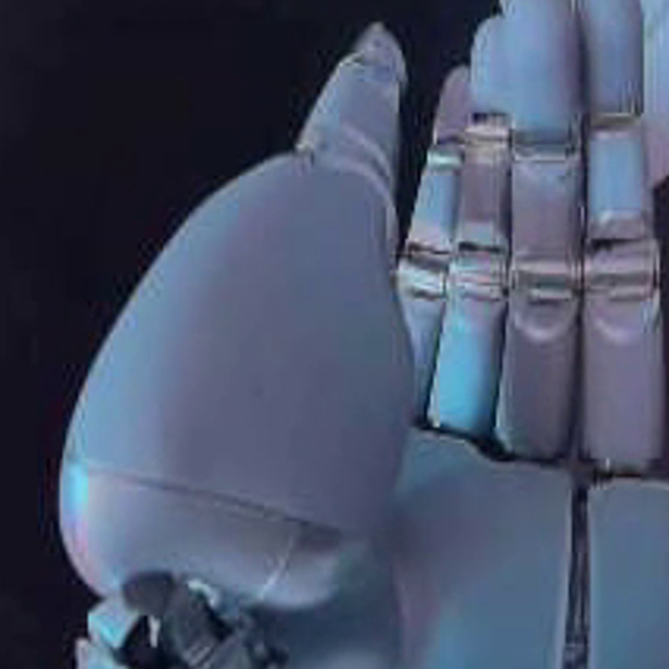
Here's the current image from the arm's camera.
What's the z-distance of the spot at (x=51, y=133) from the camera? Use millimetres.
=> 751 millimetres
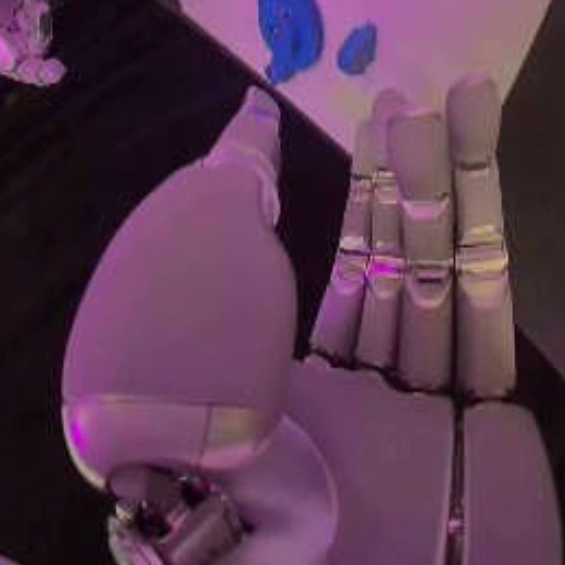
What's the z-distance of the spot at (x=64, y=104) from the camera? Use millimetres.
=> 798 millimetres
